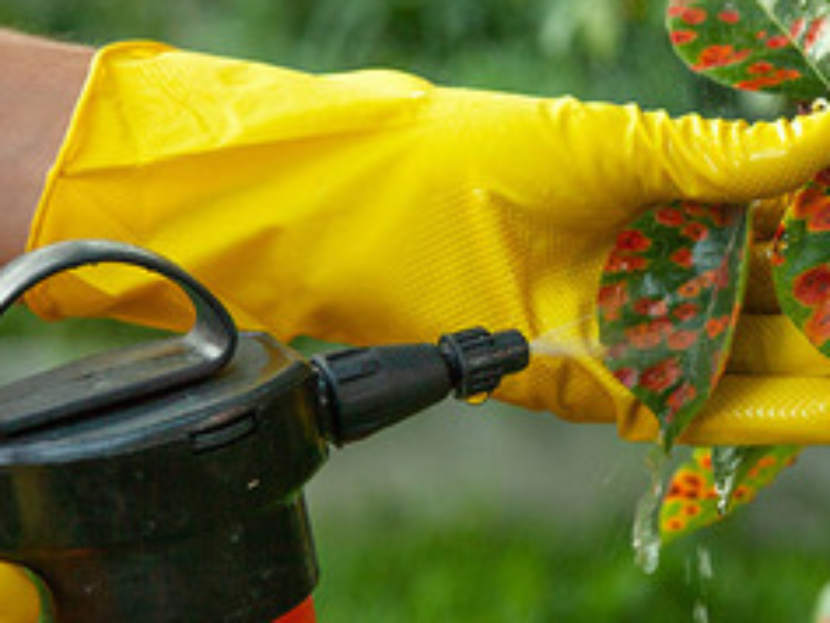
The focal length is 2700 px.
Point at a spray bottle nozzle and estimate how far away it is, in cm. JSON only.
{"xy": [411, 379], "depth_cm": 74.4}
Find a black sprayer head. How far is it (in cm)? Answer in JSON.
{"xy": [148, 467], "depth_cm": 69.3}
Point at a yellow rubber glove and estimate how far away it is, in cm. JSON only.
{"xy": [439, 218], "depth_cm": 87.2}
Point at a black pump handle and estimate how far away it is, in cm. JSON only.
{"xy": [85, 372], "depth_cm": 73.0}
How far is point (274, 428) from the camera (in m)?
0.708
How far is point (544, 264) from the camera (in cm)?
87.1
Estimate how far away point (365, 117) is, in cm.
87.9
